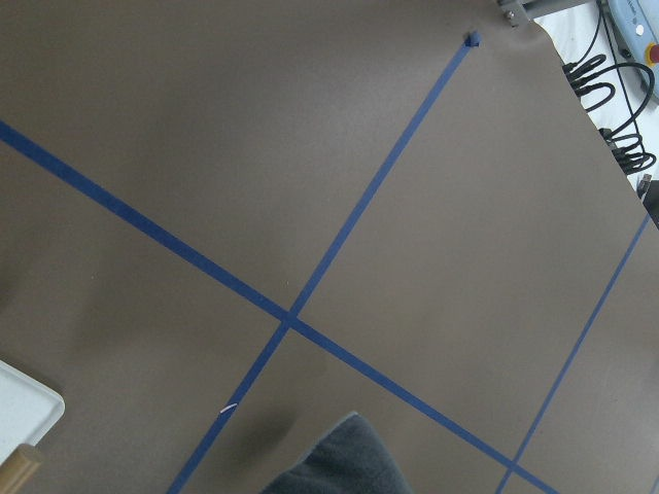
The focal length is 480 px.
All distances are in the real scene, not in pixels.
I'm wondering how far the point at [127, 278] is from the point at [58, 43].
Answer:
6.3 inches
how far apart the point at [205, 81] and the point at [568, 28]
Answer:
23.0 inches
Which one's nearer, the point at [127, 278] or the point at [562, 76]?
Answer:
The point at [127, 278]
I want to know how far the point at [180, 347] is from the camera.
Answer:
14.7 inches
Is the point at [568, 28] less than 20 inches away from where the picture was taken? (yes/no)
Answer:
No
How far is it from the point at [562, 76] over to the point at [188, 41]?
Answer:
16.6 inches
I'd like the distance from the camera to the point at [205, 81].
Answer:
13.9 inches
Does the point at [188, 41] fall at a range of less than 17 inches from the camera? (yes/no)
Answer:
Yes
